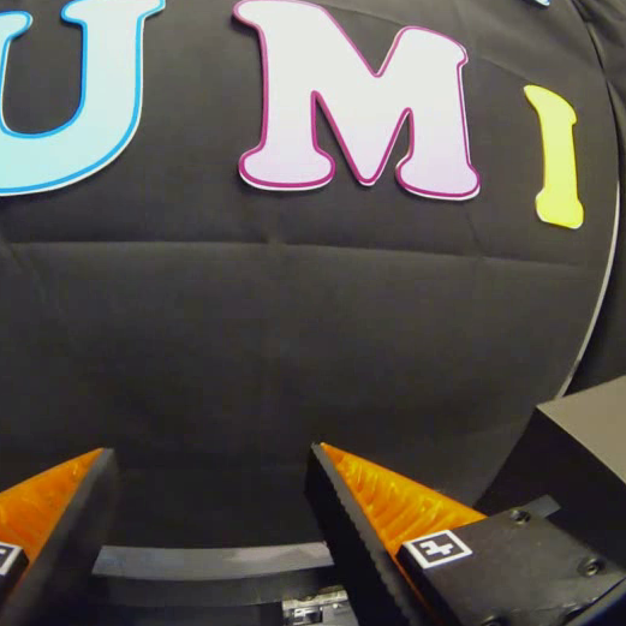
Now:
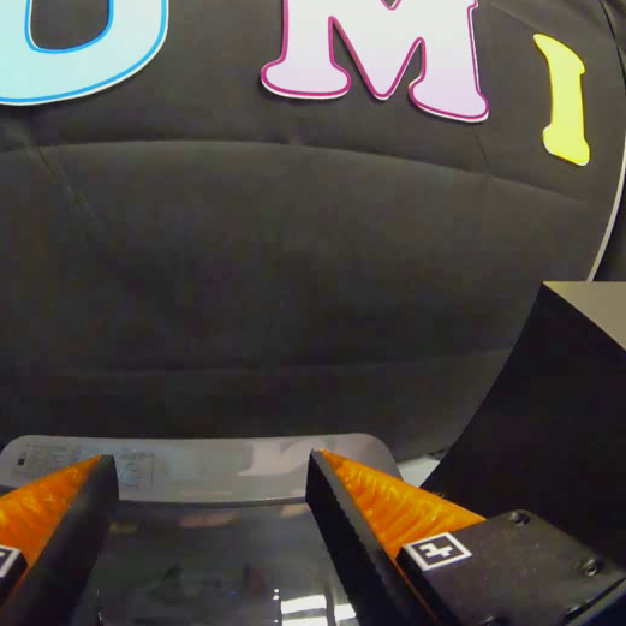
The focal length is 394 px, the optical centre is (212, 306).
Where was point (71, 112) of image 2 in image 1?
[43, 206]
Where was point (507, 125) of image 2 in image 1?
[498, 196]
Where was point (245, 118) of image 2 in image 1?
[224, 215]
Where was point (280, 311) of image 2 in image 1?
[262, 414]
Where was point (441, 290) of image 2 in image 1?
[432, 380]
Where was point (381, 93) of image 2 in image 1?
[367, 178]
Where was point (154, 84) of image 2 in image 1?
[129, 176]
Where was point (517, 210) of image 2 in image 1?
[510, 289]
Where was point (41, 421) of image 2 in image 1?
hidden
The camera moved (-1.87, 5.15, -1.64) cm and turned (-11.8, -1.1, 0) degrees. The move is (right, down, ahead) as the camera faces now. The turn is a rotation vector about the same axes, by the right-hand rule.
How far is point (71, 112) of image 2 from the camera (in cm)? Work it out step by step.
Match in image 1: (43, 206)
Lens distortion: too large to triangulate
Depth ≈ 39.0 cm
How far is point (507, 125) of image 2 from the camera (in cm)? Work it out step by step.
Match in image 1: (498, 196)
Lens distortion: too large to triangulate
Depth ≈ 42.7 cm
